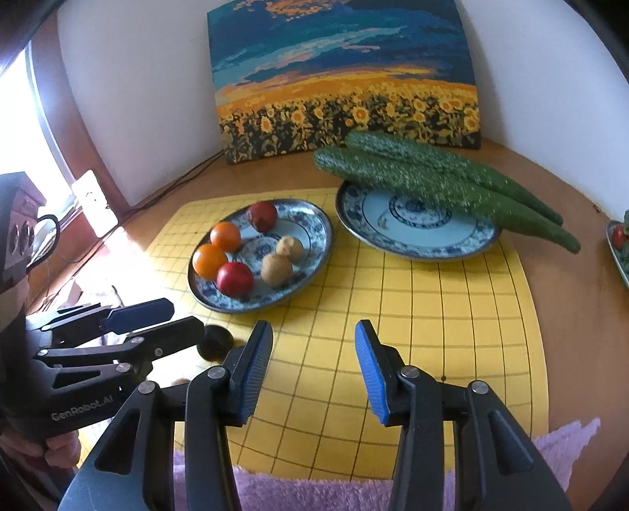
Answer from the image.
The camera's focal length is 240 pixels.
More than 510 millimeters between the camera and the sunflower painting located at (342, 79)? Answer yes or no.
No.
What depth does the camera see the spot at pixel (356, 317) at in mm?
170 millimeters.
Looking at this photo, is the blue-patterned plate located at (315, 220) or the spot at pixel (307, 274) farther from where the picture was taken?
The blue-patterned plate located at (315, 220).
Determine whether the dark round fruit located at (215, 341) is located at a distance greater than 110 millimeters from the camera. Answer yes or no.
Yes.
